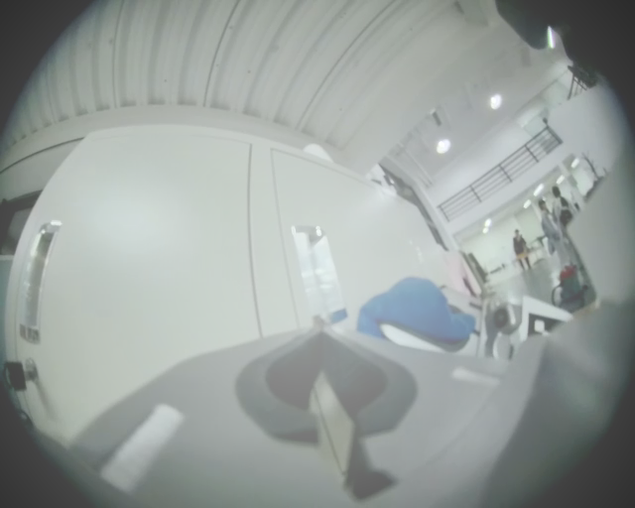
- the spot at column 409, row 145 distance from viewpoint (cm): 317.0
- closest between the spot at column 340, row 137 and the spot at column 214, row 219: spot at column 214, row 219
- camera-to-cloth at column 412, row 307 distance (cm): 11.6
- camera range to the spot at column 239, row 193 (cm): 14.0
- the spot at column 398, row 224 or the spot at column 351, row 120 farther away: spot at column 351, row 120
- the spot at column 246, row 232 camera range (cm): 12.9
